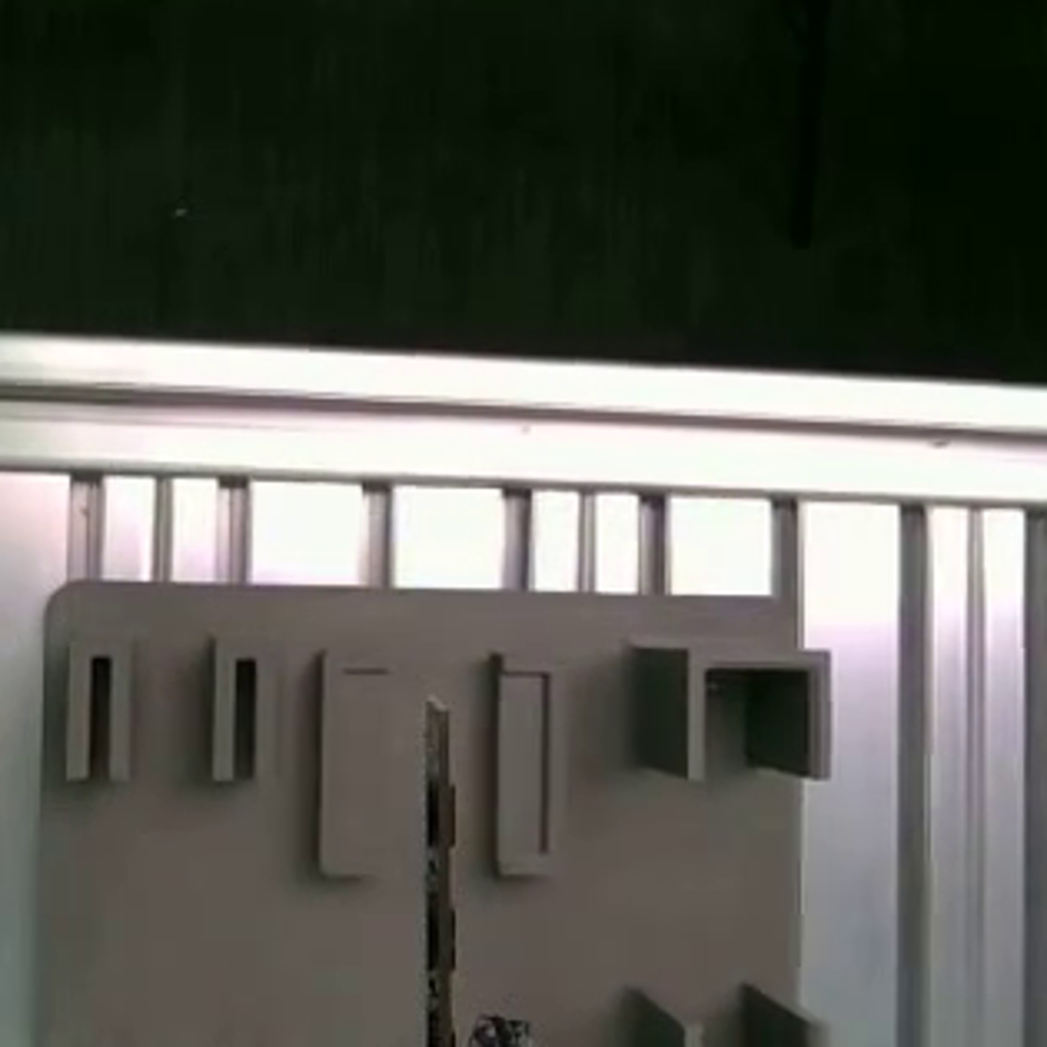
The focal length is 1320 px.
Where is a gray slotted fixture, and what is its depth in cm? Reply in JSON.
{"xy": [234, 726], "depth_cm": 33.9}
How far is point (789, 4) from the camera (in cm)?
120.0
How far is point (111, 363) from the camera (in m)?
0.36
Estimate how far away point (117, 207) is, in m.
1.12
